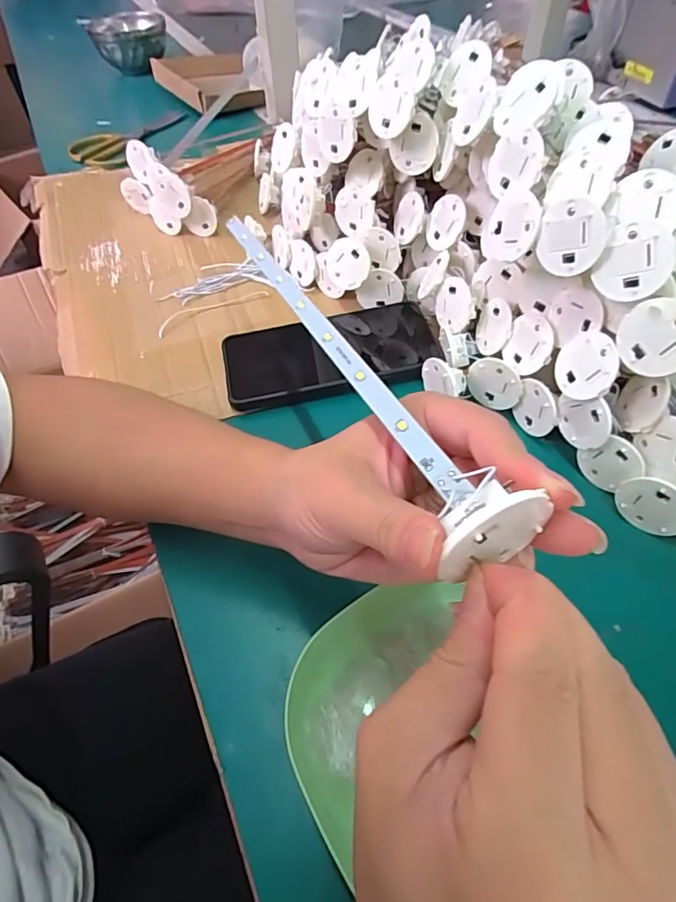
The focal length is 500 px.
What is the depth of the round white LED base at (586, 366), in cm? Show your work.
Edge pixels: (587, 331), (586, 400)
True size ≈ 4.0 cm
Size in the image = √((587 - 586)² + (400 - 331)²) = 69 px
Depth = focal length × true size / size in the image = 500 × 4.0 / 69 = 29.0 cm
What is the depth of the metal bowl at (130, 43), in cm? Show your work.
Edge pixels: (85, 30), (166, 31)
True size ≈ 13.8 cm
Size in the image = √((166 - 85)² + (31 - 30)²) = 81 px
Depth = focal length × true size / size in the image = 500 × 13.8 / 81 = 85.2 cm
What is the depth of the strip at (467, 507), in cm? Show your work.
Edge pixels: (232, 216), (454, 583)
True size ≈ 19.7 cm
Size in the image = √((454 - 232)² + (583 - 216)²) = 429 px
Depth = focal length × true size / size in the image = 500 × 19.7 / 429 = 23.0 cm
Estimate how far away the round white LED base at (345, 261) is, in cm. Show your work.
Edge pixels: (348, 237), (348, 291)
True size ≈ 4.4 cm
Size in the image = 291 - 237 = 54 px
Depth = focal length × true size / size in the image = 500 × 4.4 / 54 = 40.7 cm
